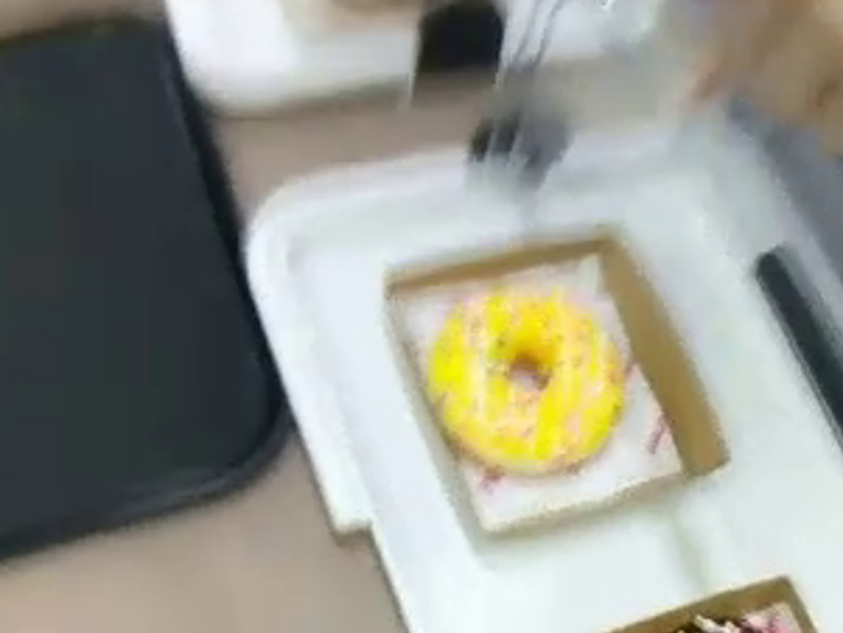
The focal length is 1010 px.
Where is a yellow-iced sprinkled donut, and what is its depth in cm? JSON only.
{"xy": [525, 368], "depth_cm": 48.4}
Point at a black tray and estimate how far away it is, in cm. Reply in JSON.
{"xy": [26, 362], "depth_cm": 45.0}
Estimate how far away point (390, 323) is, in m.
0.498
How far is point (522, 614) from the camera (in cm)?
45.8
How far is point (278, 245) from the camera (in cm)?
48.0
